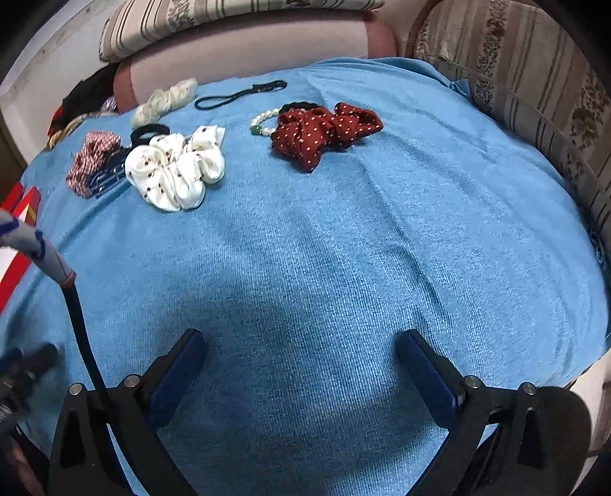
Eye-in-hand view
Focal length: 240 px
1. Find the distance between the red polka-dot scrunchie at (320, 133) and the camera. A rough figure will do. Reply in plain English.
It's 16 cm away.
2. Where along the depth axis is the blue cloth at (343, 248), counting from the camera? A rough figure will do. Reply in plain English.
Maybe 13 cm.
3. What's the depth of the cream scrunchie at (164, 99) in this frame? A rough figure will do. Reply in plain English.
27 cm from the camera.
